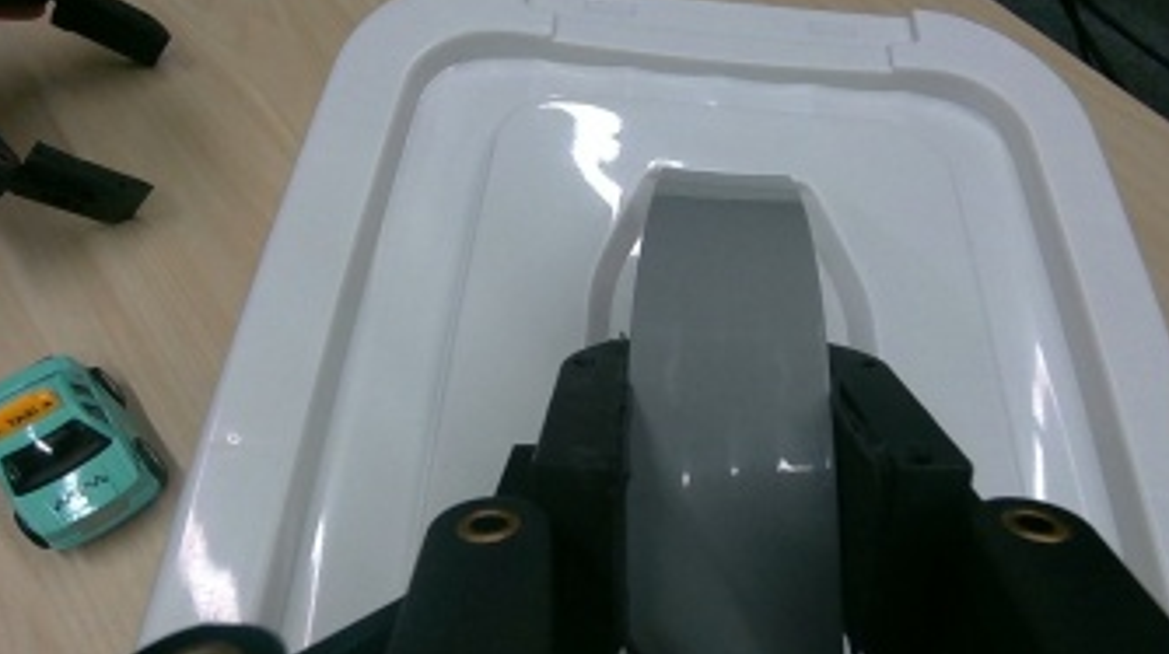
Before I go further, how long is the car at (64, 449)? (Unit: cm) Digits only. 6.0
